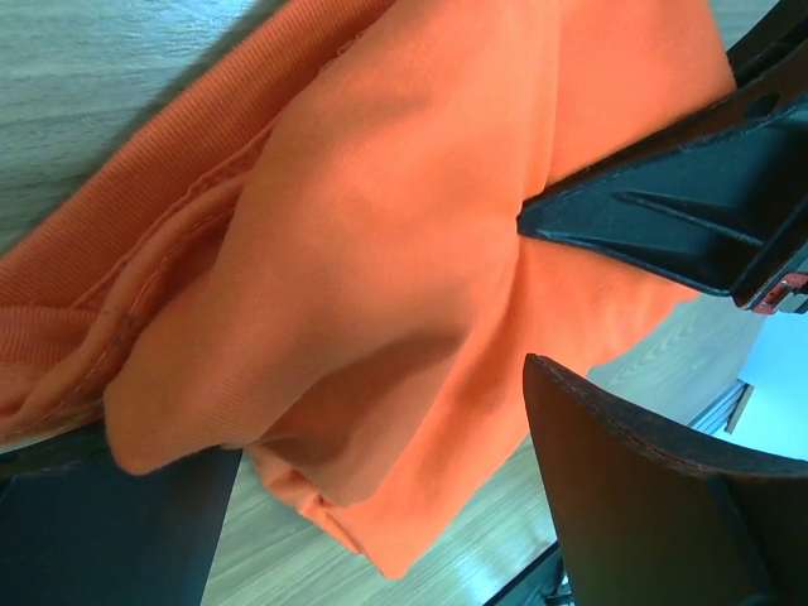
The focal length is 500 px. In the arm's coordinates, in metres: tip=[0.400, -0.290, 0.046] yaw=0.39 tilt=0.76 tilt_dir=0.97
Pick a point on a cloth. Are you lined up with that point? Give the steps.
Cloth: pixel (296, 278)
Going straight down, the gripper lands at: (388, 363)
Offset right in the picture ≈ -0.033 m
Offset up in the picture ≈ 0.045 m
Picture right, in the arm's axes = (cos(yaw), sin(yaw)) = (cos(0.39), sin(0.39)) = (0.925, 0.380)
Picture up, in the arm's axes = (-sin(yaw), cos(yaw)) = (-0.380, 0.925)
Move = offset right × picture right + offset up × picture up = -0.033 × (0.925, 0.380) + 0.045 × (-0.380, 0.925) = (-0.048, 0.029) m
Goal = tip + move = (0.400, -0.290) + (-0.048, 0.029) = (0.352, -0.261) m
Distance to move = √((-0.048)² + 0.029²) = 0.056 m
Lined up (within 0.02 m)? 0.056 ≥ 0.02, so no
